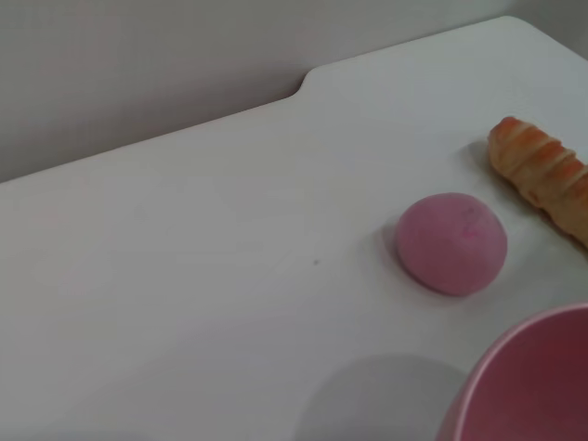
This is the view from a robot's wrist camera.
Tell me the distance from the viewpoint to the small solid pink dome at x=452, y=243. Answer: 12.8 inches
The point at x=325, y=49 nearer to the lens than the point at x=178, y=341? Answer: No
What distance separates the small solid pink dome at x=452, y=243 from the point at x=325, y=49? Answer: 9.4 inches
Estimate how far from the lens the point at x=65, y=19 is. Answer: 11.9 inches
